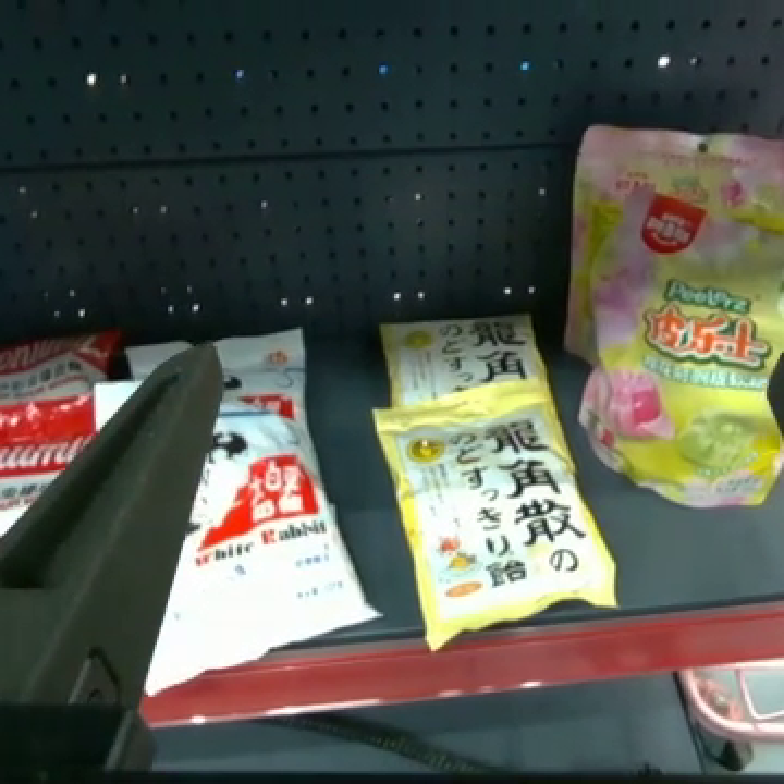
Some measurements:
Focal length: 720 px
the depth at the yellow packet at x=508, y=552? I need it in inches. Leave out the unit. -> 18
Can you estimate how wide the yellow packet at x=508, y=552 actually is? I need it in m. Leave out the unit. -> 0.12
